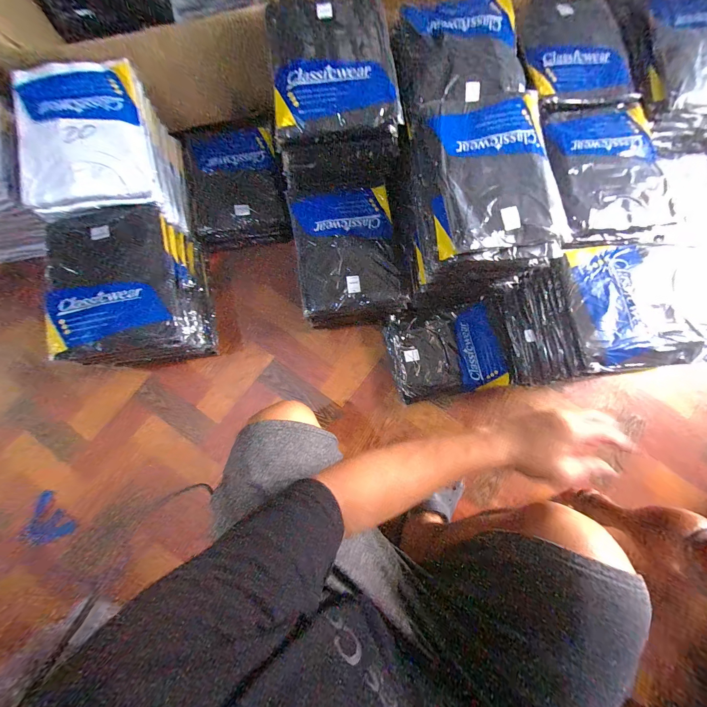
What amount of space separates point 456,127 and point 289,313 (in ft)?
1.686

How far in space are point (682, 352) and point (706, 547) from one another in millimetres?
292

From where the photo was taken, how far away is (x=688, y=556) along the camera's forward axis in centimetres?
46.7

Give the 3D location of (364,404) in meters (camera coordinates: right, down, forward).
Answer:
(0.028, 0.129, 0.765)

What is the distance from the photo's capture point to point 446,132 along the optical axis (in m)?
0.533

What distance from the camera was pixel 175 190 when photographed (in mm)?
731

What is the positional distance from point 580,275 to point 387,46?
0.528 m

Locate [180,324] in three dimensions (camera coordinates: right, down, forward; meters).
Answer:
(-0.341, -0.057, 0.601)

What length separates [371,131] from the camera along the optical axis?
596 mm

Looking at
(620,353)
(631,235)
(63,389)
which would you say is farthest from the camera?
(63,389)

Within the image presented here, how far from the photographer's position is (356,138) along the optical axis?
0.599 metres

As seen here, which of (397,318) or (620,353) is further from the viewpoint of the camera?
(397,318)

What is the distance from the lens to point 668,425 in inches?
31.72

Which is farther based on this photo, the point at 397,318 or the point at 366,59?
the point at 397,318

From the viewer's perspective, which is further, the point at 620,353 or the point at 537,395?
the point at 537,395

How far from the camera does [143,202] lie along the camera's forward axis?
0.600 meters

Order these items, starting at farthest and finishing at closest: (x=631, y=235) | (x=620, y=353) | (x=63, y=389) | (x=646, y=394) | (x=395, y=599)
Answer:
(x=646, y=394)
(x=63, y=389)
(x=631, y=235)
(x=620, y=353)
(x=395, y=599)

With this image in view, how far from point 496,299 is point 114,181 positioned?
83.9cm

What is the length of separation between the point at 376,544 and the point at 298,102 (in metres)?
0.714

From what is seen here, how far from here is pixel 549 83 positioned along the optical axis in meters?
0.609

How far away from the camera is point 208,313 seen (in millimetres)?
782

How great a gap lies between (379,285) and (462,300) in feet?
0.744

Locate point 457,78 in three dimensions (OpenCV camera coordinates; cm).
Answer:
(19.3, -51.0, 56.6)
